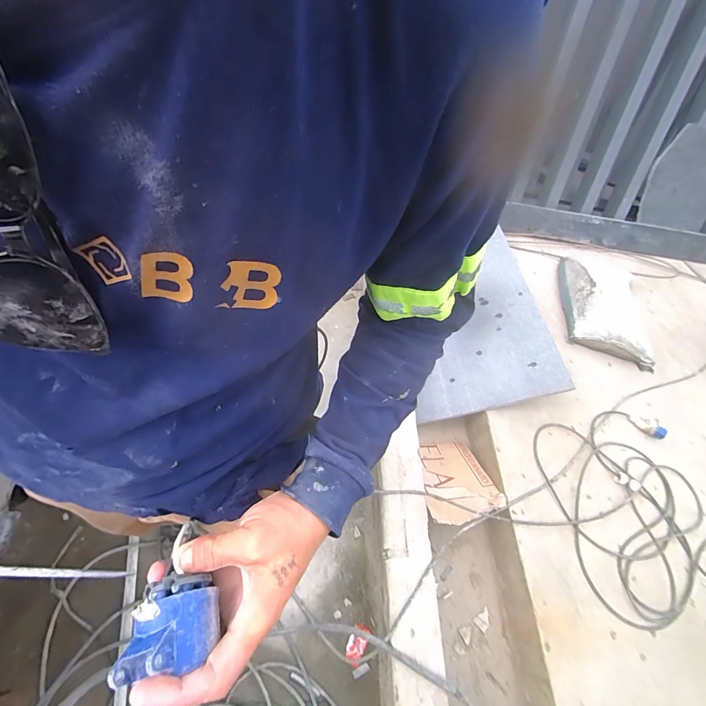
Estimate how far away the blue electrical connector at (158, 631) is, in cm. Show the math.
Endpoints: (173, 571), (127, 686)
Actual size ≈ 7.5 cm
Size in pixels = √((173 - 127)² + (686 - 571)²) = 124 px
Focal length ≈ 360 px
Distance = focal length · actual size / size in pixels = 360 · 7.5 / 124 = 21.8 cm
